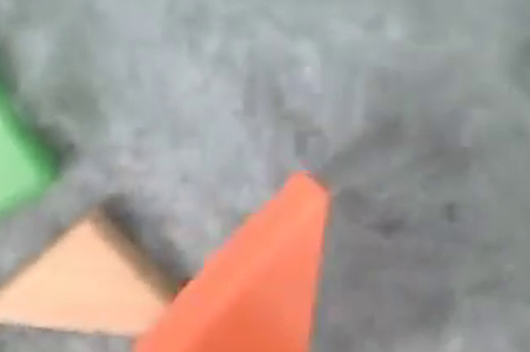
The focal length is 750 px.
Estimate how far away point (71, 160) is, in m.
0.143
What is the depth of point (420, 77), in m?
0.136
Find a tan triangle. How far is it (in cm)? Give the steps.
Pixel: (77, 289)
Endpoints: (37, 256), (105, 334)
Apparent span = √((105 − 37)² + (334 − 256)²) = 103 px
Actual span ≈ 2.1 cm
Depth = focal length × actual span / apparent span = 750 × 2.1 / 103 = 15.3 cm
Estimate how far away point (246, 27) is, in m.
0.132
